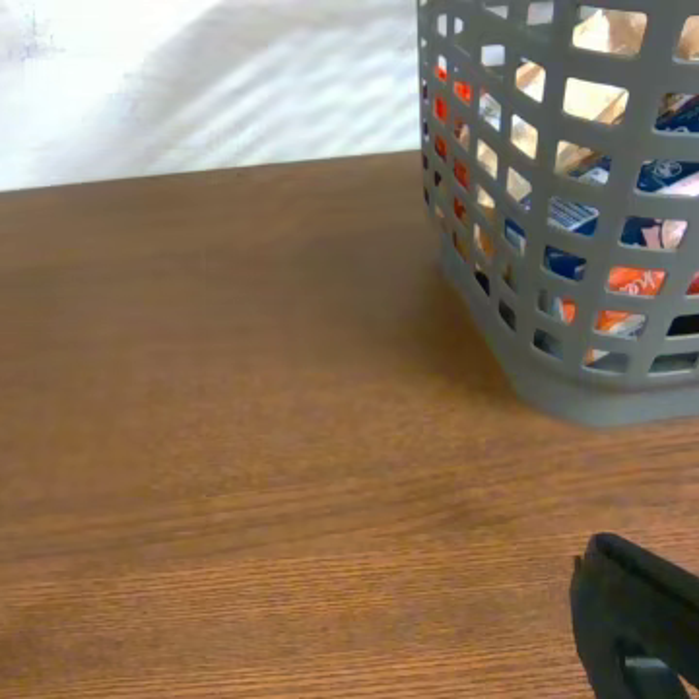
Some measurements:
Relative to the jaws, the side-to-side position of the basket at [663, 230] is 15.4 centimeters right.
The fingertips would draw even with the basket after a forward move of 17.0 centimeters.
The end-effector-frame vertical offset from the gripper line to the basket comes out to 0.7 centimeters up.
